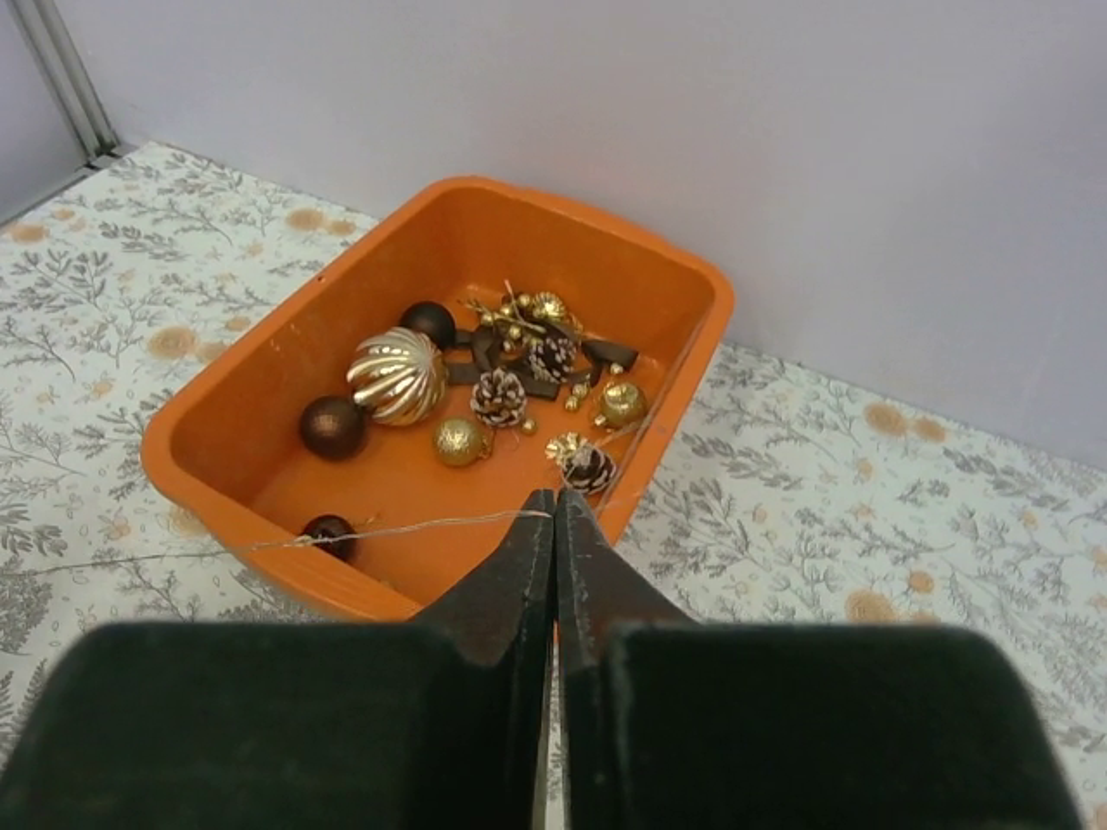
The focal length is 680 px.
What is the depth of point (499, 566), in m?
0.099
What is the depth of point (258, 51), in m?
0.627
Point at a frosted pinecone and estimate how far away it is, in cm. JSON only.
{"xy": [497, 402], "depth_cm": 53.1}
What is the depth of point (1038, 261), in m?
0.498
